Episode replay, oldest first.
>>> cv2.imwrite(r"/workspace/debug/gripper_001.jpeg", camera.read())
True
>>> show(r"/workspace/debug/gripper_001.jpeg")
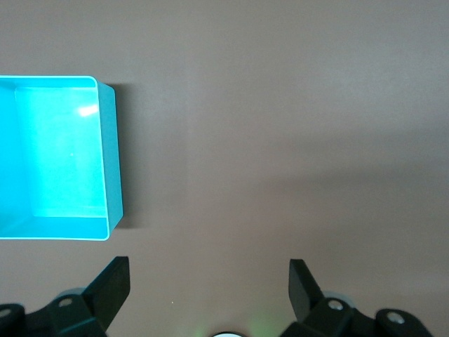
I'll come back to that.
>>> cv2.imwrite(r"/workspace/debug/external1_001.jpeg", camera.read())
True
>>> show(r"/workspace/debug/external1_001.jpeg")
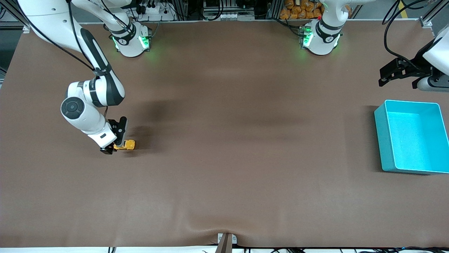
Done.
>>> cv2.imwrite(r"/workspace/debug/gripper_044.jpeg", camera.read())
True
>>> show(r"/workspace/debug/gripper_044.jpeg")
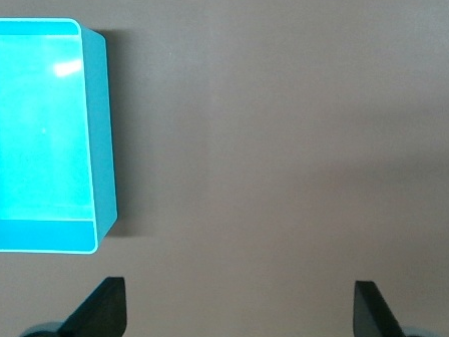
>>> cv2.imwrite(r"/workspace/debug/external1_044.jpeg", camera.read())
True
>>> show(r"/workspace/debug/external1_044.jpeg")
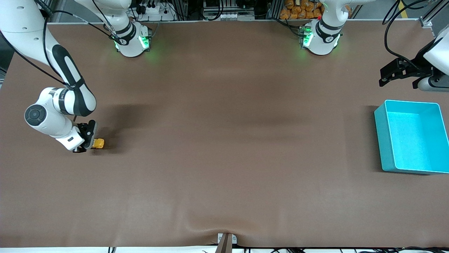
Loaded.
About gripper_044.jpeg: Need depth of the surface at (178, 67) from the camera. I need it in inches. 23.7 inches
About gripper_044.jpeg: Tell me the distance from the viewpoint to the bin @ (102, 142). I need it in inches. 23.5 inches
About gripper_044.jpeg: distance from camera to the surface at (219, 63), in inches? 23.4 inches
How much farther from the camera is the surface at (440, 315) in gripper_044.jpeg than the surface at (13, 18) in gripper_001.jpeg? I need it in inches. 3.3 inches
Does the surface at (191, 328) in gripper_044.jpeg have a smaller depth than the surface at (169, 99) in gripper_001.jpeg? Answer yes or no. no
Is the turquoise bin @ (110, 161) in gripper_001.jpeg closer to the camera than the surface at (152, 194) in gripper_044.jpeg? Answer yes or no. yes
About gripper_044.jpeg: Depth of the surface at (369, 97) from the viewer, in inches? 22.8 inches
